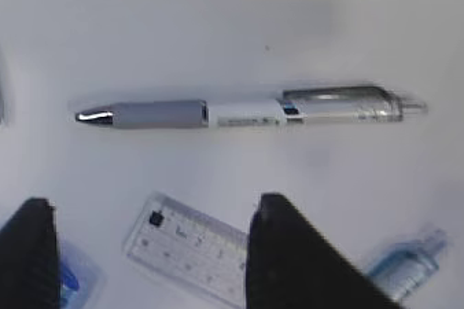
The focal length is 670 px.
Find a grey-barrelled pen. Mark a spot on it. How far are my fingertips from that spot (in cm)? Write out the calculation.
Where the fingertips would meet: pixel (149, 215), depth ≈ 12.1 cm
Grey-barrelled pen: pixel (250, 110), depth ≈ 28.4 cm
Ahead = object depth - fingertip depth = 28.4 - 12.1 = 16.3 cm
Right of the fingertips ≈ 4.1 cm
Down from the fingertips ≈ -1.0 cm
Straight-line distance = √(ahead² + right² + down²) = √(16.3² + 4.1² + (-1.0)²) = 16.8 cm
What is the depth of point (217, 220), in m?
0.286
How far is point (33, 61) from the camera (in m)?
0.294
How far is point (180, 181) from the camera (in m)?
0.288
